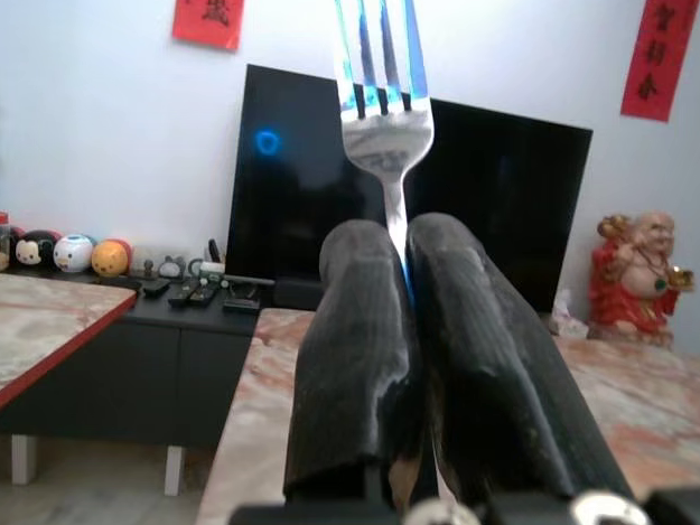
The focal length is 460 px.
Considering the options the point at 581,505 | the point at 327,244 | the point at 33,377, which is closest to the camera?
the point at 581,505

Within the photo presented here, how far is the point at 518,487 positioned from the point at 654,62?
5.413ft

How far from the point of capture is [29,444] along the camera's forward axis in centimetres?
104.3

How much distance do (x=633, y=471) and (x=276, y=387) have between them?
34.5 centimetres

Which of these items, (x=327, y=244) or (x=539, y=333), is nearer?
(x=539, y=333)

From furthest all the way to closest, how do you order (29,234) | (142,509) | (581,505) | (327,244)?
(29,234) → (142,509) → (327,244) → (581,505)

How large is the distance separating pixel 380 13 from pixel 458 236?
6.2 cm

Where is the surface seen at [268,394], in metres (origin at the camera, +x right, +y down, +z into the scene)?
(-0.084, 0.134, 0.461)

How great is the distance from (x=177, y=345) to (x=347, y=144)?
3.241 feet

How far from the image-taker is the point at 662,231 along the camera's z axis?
51.73 inches

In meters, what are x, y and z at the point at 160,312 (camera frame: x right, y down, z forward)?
(-0.435, 0.115, 1.033)

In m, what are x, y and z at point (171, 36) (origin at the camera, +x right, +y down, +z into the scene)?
(-0.493, -0.625, 1.233)

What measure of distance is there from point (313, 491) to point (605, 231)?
1.547 metres

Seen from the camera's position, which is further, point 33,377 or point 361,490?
point 33,377

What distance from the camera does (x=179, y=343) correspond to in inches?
39.20

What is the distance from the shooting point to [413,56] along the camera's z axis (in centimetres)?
11.1

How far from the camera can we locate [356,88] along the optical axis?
0.110 m

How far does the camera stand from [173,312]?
1.046 m

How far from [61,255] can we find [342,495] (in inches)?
55.20

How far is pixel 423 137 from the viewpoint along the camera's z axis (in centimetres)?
10.9

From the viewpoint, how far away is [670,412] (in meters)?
0.541

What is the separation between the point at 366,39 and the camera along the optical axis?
0.363 ft

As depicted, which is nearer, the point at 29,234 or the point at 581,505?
the point at 581,505
